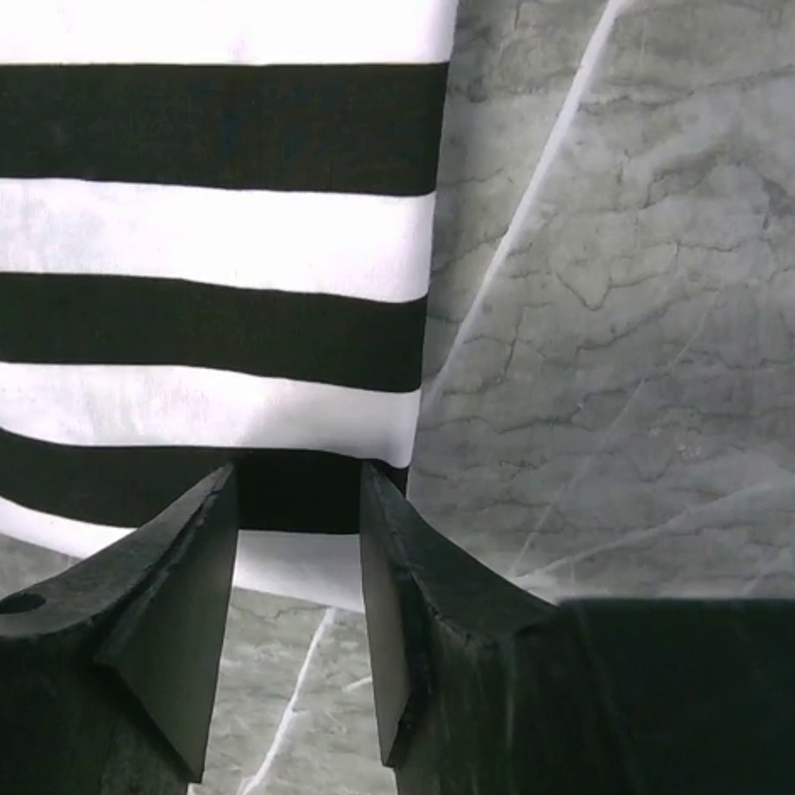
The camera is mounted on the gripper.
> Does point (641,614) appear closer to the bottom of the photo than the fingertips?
Yes.
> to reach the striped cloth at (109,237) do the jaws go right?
No
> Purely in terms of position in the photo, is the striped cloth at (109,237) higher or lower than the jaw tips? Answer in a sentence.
In the photo, the striped cloth at (109,237) appears higher than the jaw tips.
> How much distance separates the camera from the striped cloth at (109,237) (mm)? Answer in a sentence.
Judging by eye, the striped cloth at (109,237) is 139 millimeters from the camera.
